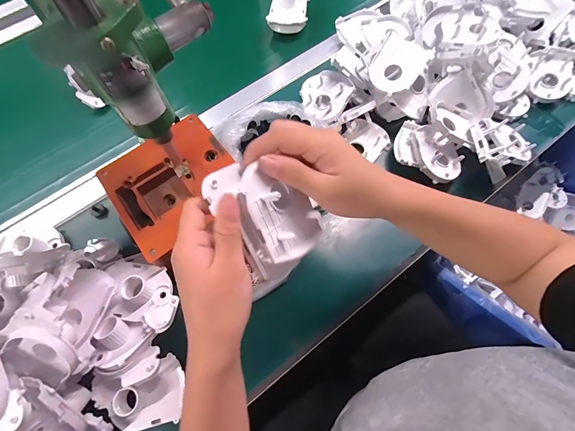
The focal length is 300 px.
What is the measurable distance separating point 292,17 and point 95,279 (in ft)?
1.70

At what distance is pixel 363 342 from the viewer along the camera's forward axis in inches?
20.64

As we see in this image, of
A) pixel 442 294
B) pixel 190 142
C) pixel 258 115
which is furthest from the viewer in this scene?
pixel 442 294

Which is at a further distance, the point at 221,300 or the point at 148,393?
the point at 148,393

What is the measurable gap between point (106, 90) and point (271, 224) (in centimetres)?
16.0

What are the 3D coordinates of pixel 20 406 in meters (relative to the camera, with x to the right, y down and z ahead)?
(-0.237, 0.170, 0.266)

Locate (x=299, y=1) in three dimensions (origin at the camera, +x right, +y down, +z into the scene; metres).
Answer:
(0.022, -0.388, 0.543)

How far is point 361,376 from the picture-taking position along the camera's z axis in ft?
1.66

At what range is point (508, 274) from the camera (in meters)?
0.31

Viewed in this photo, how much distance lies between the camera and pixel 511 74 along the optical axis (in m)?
0.42

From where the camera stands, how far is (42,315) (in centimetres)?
26.8

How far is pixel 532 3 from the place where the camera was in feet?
1.61

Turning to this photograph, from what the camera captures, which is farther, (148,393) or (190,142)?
(190,142)

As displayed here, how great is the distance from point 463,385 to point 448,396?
1.7 centimetres

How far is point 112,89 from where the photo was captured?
0.740ft

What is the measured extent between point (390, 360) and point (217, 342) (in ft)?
1.35

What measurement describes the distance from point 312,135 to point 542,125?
450 millimetres

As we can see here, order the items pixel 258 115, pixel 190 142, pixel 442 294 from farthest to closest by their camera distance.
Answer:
pixel 442 294, pixel 258 115, pixel 190 142

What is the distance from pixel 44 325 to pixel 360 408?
331 mm

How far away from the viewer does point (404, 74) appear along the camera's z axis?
410mm

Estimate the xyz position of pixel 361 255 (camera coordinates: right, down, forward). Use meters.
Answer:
(0.099, 0.054, 0.401)

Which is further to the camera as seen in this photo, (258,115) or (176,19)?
(258,115)

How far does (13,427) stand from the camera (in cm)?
26.0
